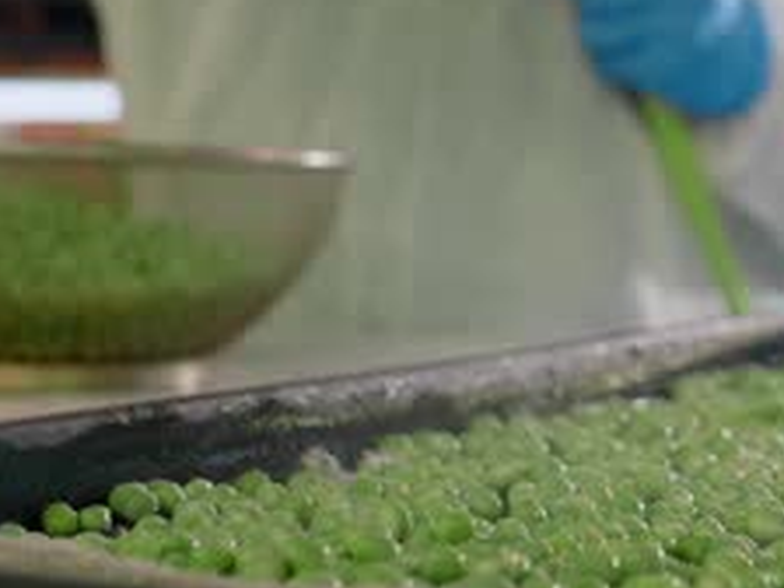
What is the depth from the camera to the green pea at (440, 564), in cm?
78.4
